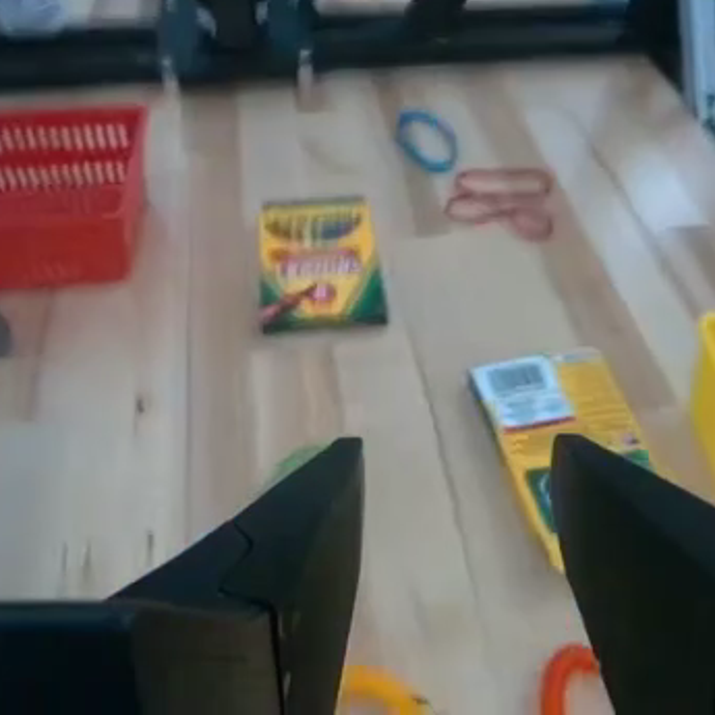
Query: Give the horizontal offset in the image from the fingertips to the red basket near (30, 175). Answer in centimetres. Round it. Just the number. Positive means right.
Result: -26
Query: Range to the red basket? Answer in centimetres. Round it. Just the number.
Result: 44
